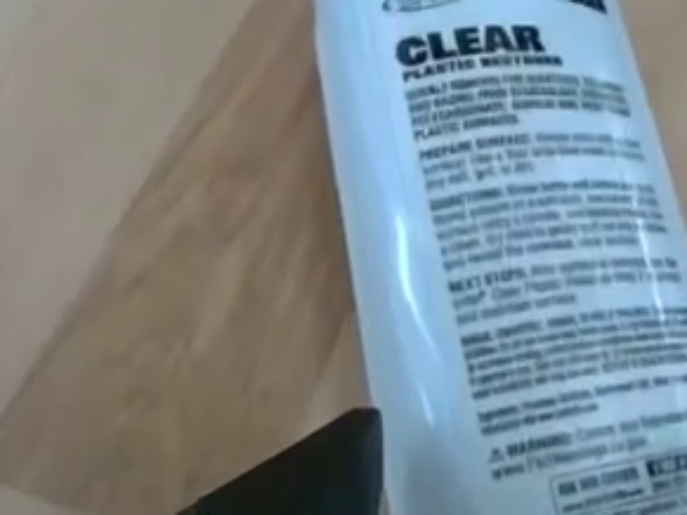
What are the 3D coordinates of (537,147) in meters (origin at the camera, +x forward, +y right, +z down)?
(0.132, 0.034, -0.019)

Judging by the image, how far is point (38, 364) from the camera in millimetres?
146

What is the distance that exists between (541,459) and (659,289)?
0.125 feet

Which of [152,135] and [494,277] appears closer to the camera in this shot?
[494,277]

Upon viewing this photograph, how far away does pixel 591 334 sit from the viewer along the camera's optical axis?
0.119 metres

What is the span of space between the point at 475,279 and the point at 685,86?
0.099 m

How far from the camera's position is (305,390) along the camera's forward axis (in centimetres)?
14.7

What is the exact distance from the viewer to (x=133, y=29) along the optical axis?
173mm

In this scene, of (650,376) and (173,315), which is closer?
(650,376)

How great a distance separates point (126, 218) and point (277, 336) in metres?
0.036

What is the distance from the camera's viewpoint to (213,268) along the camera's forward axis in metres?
0.155

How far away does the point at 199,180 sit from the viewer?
16.2 cm

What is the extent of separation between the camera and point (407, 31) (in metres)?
0.142

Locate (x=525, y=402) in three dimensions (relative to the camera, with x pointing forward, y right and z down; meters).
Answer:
(0.114, 0.028, 0.022)

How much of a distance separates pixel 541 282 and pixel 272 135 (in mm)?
70

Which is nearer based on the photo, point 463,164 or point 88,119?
point 463,164

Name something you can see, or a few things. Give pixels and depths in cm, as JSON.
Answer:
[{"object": "small white labelled bottle", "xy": [555, 310], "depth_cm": 12.0}]

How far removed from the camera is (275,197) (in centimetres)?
16.2
